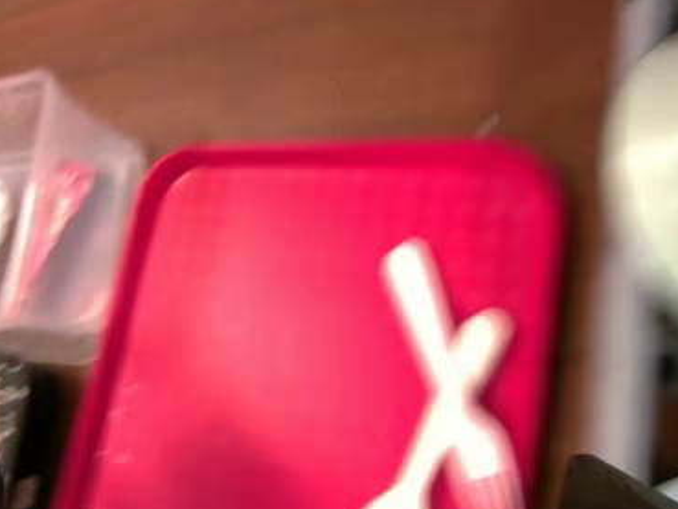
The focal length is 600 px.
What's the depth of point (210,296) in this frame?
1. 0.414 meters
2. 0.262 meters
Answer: 1
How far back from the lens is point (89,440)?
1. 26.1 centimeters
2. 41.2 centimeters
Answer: 2
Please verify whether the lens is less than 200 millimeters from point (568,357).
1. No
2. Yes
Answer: 1
